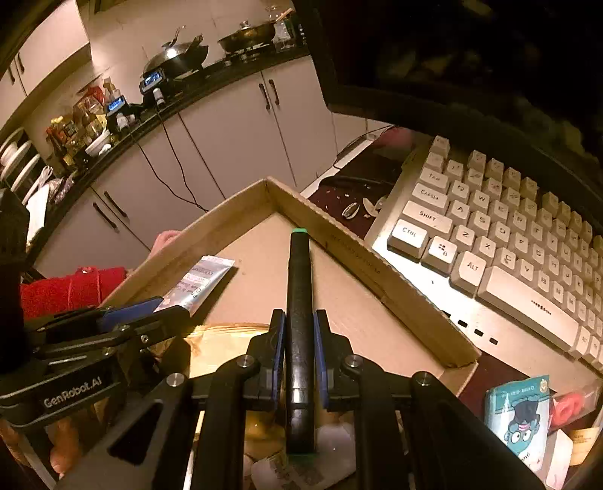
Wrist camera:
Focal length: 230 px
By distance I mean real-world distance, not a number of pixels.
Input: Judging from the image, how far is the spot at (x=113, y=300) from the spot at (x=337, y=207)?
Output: roughly 22.2 centimeters
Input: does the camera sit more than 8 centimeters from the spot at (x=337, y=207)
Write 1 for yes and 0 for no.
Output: 1
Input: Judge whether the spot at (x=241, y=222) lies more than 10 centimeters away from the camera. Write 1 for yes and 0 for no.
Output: 1
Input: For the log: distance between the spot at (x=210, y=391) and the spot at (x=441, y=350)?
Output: About 12.1 centimeters apart.
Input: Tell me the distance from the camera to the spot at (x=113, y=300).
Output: The depth is 15.5 centimeters.
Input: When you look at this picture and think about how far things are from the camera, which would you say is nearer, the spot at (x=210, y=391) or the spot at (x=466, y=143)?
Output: The spot at (x=210, y=391) sits closer.
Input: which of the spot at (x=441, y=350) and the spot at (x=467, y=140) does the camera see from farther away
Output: The spot at (x=467, y=140) is further away.
